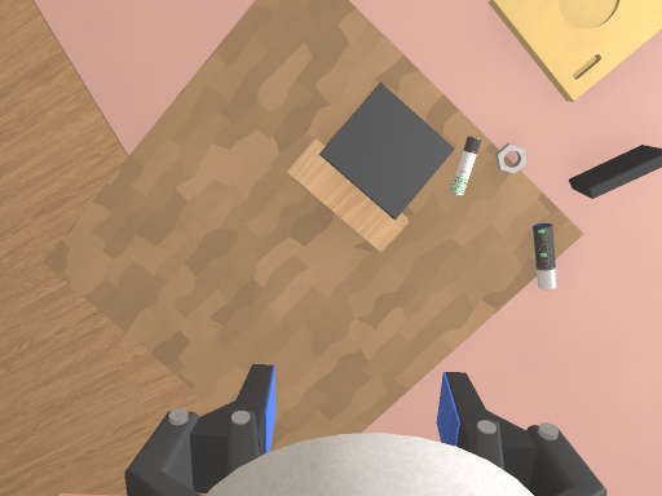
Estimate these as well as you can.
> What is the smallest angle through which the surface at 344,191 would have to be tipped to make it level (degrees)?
0
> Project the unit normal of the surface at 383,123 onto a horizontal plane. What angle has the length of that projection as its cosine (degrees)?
72
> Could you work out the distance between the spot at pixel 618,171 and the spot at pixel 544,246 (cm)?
7.5
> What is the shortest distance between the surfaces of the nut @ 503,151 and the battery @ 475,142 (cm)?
1.4
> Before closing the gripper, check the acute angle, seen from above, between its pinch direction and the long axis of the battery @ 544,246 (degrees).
78
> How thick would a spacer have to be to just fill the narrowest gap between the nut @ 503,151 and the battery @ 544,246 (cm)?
4.5
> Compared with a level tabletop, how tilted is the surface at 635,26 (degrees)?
0
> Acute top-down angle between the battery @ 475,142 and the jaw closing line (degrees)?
77
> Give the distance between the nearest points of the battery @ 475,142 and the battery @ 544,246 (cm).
5.9
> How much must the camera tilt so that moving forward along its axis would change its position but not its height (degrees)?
74
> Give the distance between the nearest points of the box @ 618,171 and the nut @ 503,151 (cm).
3.7
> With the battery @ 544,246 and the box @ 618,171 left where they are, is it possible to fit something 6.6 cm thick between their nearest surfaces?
no
